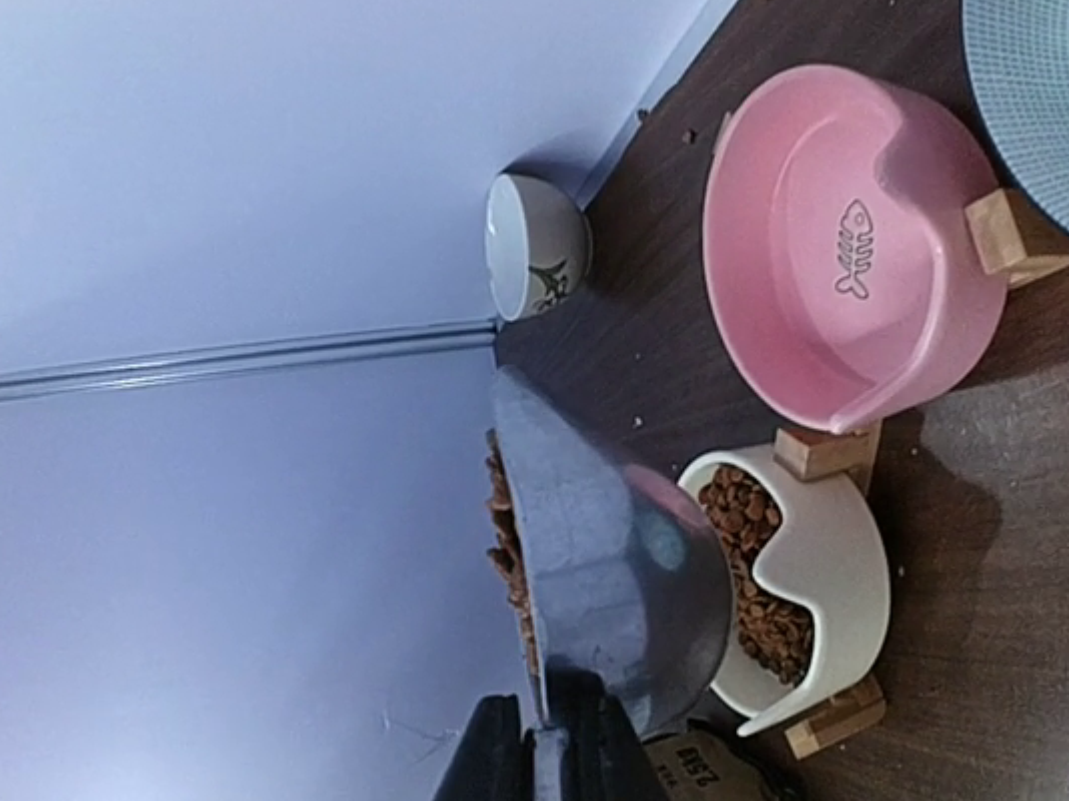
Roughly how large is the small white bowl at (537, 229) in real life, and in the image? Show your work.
Physical size ≈ 10.1 cm
Edges: (537, 179), (537, 313)
Size in pixels = 313 - 179 = 134 px
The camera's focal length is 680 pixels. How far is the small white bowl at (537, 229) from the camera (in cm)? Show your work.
Distance = focal length × physical size / size in pixels = 680 × 10.1 / 134 = 51.3 cm
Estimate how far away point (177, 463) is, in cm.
75.4
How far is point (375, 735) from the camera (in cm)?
72.6
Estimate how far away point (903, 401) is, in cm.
19.2
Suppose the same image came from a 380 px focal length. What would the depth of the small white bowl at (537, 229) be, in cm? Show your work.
Distance = focal length × physical size / size in pixels = 380 × 10.1 / 134 = 28.6 cm
